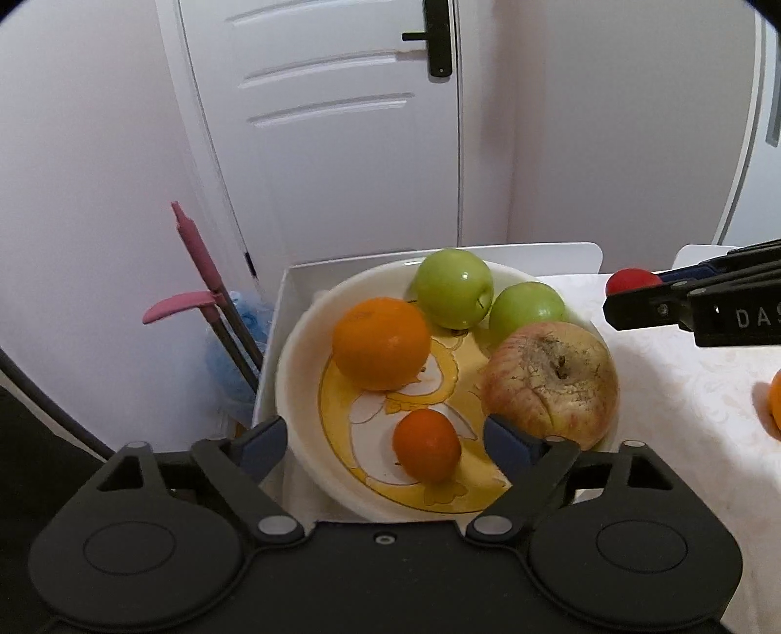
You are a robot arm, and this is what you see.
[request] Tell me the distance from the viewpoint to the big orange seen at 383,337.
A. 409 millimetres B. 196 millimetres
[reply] B. 196 millimetres
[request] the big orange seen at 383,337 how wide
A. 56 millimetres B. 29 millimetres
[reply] A. 56 millimetres
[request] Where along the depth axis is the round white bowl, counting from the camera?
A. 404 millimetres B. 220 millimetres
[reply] B. 220 millimetres
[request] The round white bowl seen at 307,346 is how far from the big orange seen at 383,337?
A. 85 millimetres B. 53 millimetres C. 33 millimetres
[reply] B. 53 millimetres
